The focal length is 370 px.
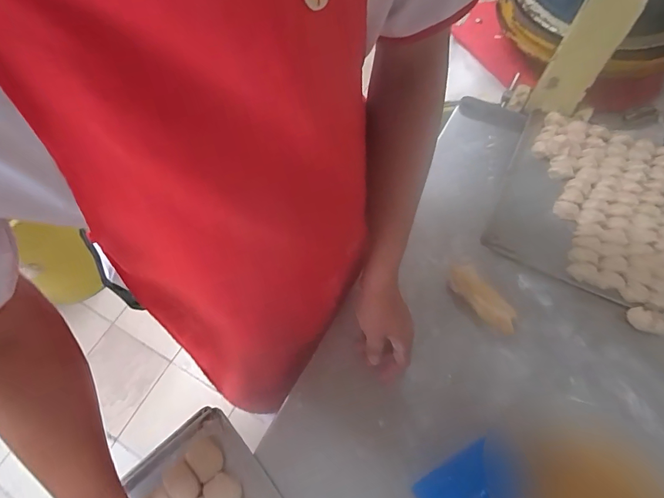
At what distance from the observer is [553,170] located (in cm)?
69.8

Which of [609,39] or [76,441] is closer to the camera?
[76,441]

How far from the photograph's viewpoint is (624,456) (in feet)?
1.625

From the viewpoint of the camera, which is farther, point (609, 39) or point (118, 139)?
point (609, 39)

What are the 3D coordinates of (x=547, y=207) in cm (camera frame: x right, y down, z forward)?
(37.8, -7.4, 67.5)

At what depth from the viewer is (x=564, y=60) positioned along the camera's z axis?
70.7 centimetres

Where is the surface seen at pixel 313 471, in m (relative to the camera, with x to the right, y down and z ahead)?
(-0.027, 0.298, 0.499)

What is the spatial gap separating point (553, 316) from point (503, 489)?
26.0 cm

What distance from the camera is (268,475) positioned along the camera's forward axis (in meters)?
0.493

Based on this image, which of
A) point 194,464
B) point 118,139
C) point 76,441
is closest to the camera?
point 118,139

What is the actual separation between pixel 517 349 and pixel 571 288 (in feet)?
0.475

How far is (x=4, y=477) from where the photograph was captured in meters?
1.204

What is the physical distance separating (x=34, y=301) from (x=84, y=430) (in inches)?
5.65

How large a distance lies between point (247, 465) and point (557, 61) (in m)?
0.865

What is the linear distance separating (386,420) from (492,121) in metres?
0.608

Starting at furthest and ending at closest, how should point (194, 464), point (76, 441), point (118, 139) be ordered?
point (194, 464), point (76, 441), point (118, 139)

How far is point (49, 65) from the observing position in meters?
0.160

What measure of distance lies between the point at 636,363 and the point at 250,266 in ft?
1.891

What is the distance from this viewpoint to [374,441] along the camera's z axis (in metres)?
0.516

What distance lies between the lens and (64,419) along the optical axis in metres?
0.360

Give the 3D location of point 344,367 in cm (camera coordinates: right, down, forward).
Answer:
(1.8, 18.0, 56.5)

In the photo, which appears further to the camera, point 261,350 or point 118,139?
point 261,350

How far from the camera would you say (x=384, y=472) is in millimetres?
496
